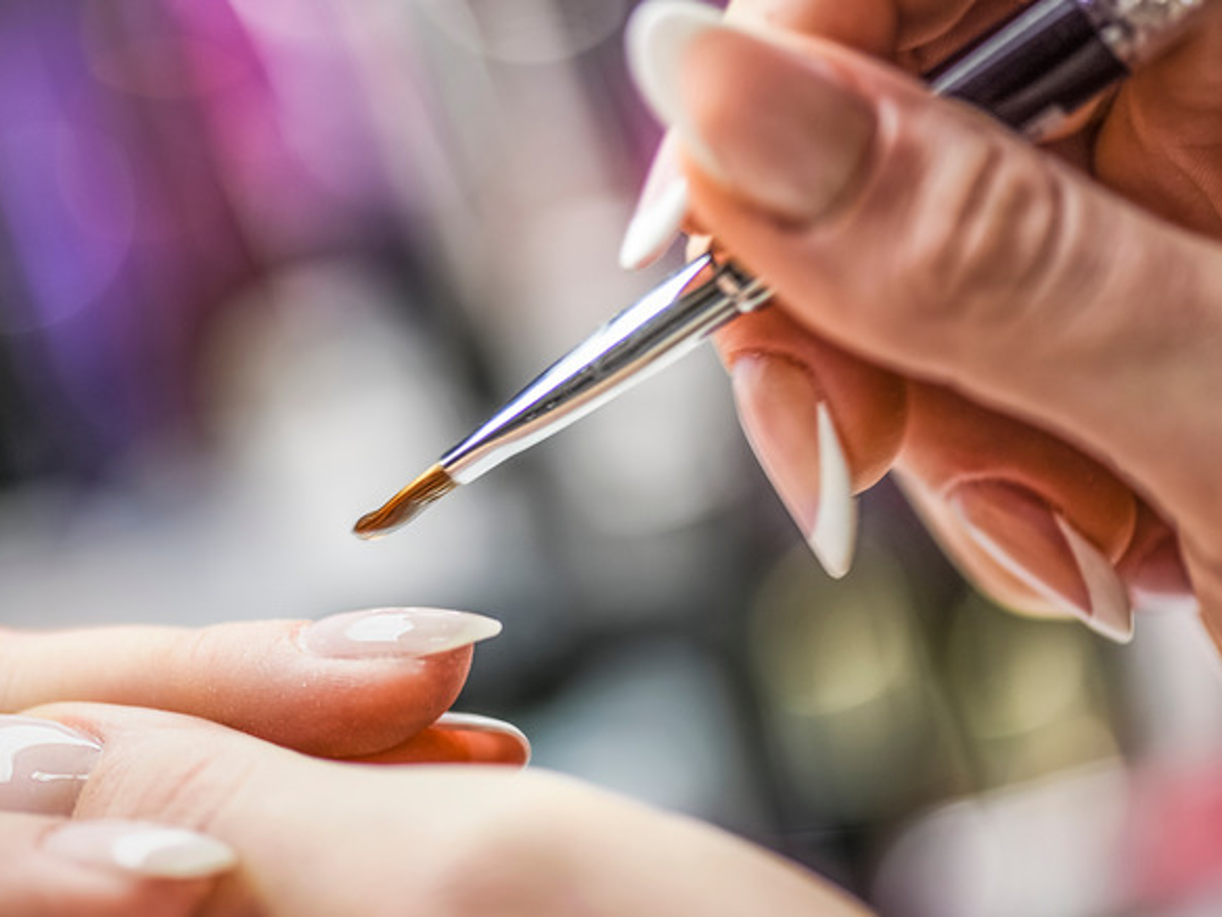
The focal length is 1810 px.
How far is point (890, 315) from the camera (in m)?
0.12
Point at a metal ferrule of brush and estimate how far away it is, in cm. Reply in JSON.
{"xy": [612, 363], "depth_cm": 13.3}
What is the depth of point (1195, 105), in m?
0.15
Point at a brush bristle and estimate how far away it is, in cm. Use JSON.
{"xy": [406, 503], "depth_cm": 14.0}
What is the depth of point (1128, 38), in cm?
12.6
